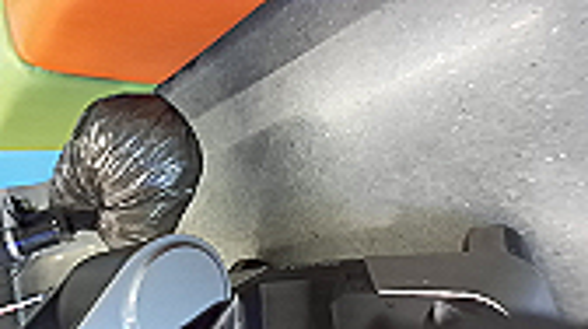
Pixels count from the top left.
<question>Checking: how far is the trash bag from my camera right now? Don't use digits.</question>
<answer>Fifty-three centimetres.</answer>
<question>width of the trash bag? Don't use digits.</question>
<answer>Twenty-two centimetres.</answer>
